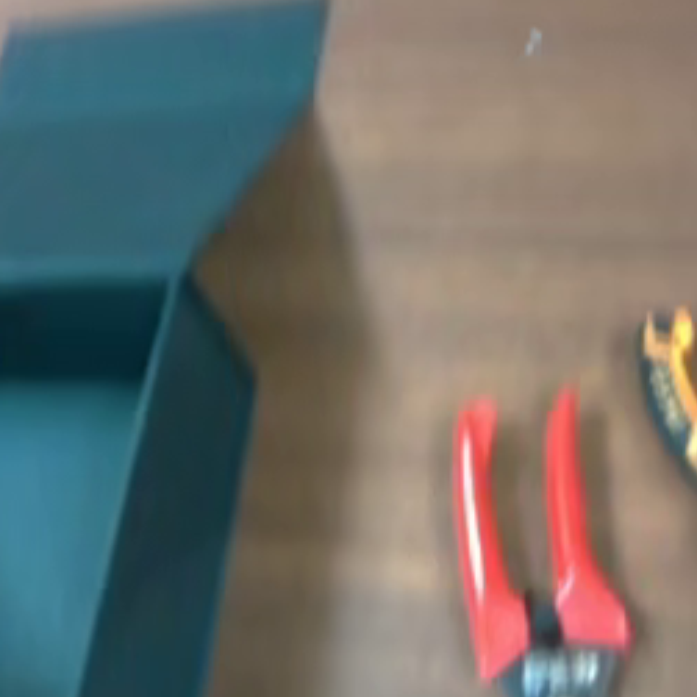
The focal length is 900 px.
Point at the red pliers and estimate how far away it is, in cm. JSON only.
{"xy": [553, 642], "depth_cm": 29.9}
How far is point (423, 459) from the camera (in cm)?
35.1
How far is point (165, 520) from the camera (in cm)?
30.0
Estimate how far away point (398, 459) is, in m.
0.35
